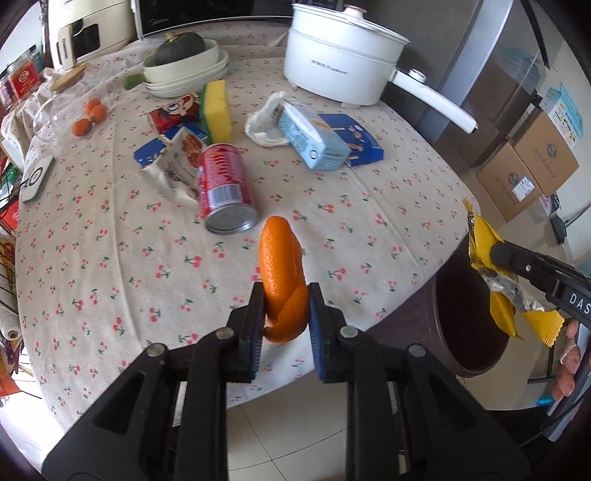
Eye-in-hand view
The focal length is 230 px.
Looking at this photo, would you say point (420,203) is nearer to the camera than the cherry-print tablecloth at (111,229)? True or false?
False

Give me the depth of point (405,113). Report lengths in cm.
About 50.3 cm

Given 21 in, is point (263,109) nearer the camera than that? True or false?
True

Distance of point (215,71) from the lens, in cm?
About 31.3 cm

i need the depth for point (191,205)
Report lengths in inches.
About 9.0 in

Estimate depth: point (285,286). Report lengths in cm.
About 10.5 cm

